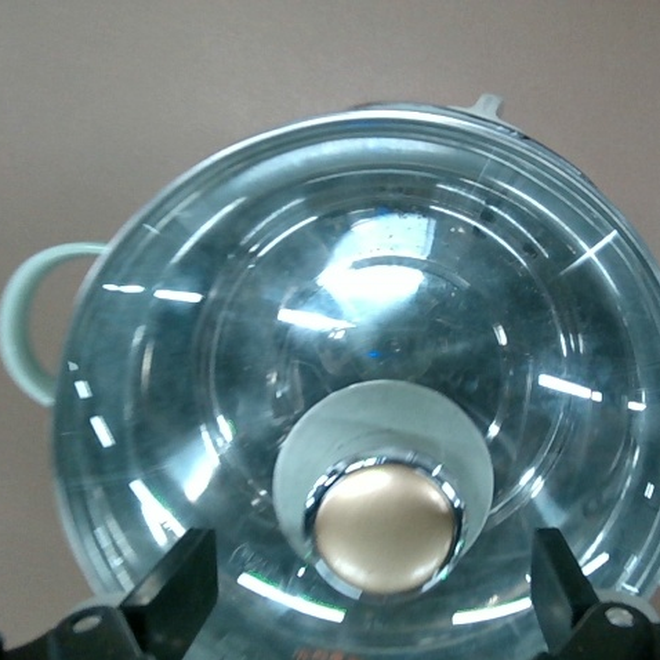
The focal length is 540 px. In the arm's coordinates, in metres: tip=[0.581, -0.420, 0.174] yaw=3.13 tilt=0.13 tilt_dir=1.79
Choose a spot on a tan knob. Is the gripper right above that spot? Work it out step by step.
Tan knob: at (384, 522)
Going straight down, the gripper lands at: (375, 539)
Gap right in the image: about 0.004 m
Gap up in the image: about 0.018 m
Image right, in the arm's axes = (cos(yaw), sin(yaw)) = (cos(3.13), sin(3.13)) = (-1.000, 0.012)
Image up, in the arm's axes = (-sin(yaw), cos(yaw)) = (-0.012, -1.000)
Move = gap right * image right + gap up * image up = 0.004 * (-1.000, 0.012) + 0.018 * (-0.012, -1.000) = (-0.004, -0.018) m
New position = tip + move = (0.581, -0.420) + (-0.004, -0.018) = (0.577, -0.438) m
Length of the move = sqrt((-0.004)^2 + (-0.018)^2) = 0.018 m
Lined up (within 0.02 m)? 0.018 < 0.02, so yes
